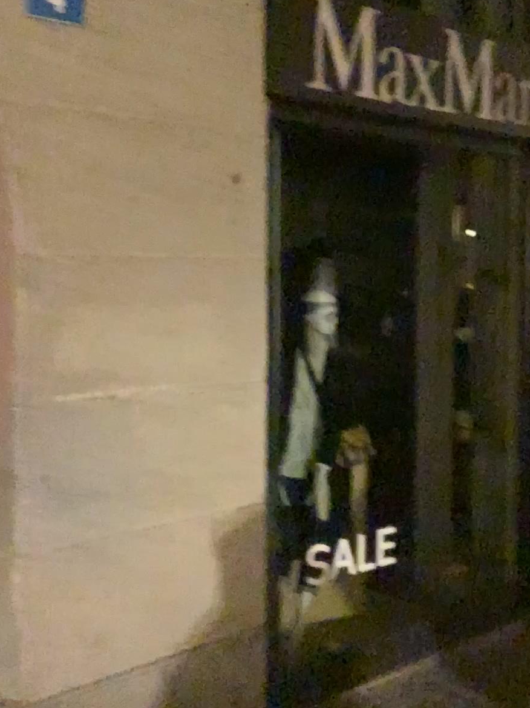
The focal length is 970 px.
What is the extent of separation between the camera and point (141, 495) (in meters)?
3.23

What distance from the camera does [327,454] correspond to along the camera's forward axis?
4.96 meters

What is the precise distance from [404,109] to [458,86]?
38 cm

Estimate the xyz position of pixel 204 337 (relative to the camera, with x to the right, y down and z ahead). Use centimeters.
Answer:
(-21, -6, 337)

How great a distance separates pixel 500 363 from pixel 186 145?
2.36m

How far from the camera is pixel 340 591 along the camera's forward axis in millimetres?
4567

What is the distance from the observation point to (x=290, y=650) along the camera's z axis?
4.22 m

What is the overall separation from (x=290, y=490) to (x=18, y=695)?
6.10 ft

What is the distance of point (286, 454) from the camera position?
4800 mm

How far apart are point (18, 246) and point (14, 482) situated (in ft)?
2.28

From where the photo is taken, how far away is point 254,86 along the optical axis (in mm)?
3439

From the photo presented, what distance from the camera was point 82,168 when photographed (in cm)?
299

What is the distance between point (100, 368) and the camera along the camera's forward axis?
3.08 m

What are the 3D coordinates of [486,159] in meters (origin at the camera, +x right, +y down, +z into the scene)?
(1.12, -0.98, 4.82)

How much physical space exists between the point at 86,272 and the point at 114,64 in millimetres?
662

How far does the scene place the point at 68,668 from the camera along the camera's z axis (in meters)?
3.09

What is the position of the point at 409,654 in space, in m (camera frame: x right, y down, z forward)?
(0.65, 1.35, 4.43)
